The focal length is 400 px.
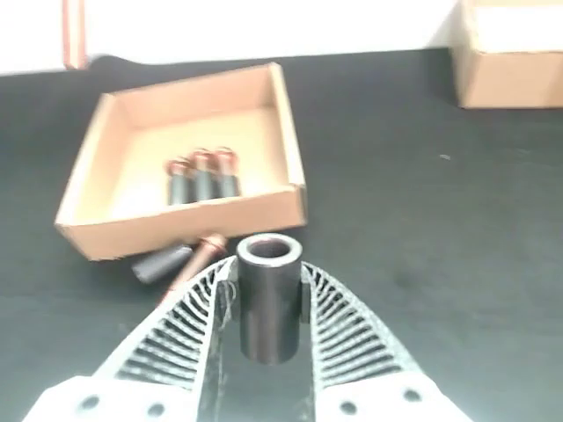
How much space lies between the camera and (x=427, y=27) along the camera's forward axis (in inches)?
15.64

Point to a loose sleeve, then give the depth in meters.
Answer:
(163, 262), 0.260 meters

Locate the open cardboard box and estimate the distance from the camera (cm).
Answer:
(194, 221), 25.5 cm

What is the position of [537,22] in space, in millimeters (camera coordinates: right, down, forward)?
(220, -154, 336)

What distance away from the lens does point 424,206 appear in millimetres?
272

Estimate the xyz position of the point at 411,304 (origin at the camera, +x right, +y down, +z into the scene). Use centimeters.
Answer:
(7.7, 5.7, 22.9)

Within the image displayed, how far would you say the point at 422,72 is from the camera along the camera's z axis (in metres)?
0.376

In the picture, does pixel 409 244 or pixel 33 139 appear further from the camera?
pixel 33 139

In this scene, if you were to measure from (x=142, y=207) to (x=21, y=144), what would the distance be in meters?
0.188

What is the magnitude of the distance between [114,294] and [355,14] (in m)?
0.336

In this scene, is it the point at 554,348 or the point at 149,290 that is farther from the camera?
the point at 149,290

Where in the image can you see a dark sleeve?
[268, 303]

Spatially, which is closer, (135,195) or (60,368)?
(60,368)

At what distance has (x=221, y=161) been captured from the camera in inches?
12.41

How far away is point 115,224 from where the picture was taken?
25.6 centimetres

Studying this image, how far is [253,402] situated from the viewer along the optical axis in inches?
8.41

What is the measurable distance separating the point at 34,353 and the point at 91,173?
123 mm

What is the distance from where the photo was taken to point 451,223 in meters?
0.258

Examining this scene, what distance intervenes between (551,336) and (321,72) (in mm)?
304

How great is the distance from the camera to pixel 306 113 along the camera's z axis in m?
0.368
